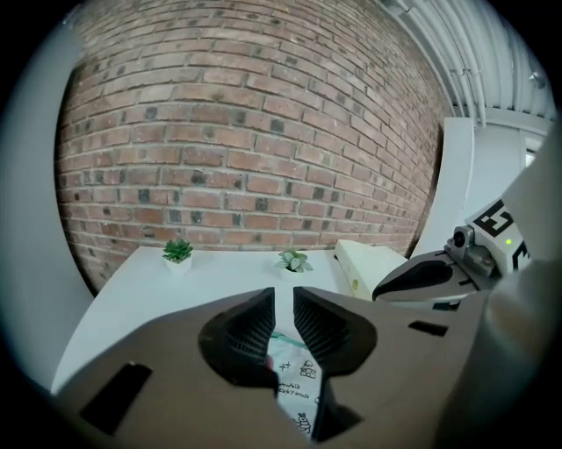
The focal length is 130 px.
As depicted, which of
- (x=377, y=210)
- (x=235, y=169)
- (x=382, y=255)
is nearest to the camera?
(x=235, y=169)

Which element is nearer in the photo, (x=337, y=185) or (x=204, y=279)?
(x=204, y=279)

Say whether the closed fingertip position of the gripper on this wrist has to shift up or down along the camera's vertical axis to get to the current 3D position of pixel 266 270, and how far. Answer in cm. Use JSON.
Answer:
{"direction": "down", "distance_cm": 8.6}

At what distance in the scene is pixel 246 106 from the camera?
0.933ft

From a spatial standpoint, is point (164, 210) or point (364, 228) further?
point (364, 228)

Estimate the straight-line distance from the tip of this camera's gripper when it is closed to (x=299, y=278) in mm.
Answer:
280

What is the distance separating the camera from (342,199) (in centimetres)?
49.6

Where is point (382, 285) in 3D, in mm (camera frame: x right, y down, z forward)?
(112, 69, 120)

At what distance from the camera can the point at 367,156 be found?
0.456 meters

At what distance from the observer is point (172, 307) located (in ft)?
0.644

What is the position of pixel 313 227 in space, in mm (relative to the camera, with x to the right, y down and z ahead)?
(122, 16, 501)

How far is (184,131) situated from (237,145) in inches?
5.93

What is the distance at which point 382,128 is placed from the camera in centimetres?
42.7

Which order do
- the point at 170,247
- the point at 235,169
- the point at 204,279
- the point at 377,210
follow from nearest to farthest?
the point at 170,247
the point at 204,279
the point at 235,169
the point at 377,210

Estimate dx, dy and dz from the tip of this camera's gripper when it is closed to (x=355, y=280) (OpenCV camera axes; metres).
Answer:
(0.195, 0.104, 0.215)

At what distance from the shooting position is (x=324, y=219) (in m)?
0.502

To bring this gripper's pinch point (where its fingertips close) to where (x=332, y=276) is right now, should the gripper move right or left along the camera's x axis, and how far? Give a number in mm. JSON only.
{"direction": "right", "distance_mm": 151}

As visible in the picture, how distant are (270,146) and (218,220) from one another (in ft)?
0.877

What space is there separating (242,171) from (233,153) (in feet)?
0.182

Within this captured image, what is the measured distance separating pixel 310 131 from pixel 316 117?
0.052 metres

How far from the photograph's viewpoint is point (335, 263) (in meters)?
0.466

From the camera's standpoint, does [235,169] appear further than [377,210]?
No

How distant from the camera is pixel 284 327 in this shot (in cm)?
22.1

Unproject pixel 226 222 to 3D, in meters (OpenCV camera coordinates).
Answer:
(-0.171, -0.004, 0.393)

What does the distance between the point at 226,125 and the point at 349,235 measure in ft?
2.074

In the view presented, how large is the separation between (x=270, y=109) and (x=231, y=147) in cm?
15.6

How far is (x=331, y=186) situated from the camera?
458 millimetres
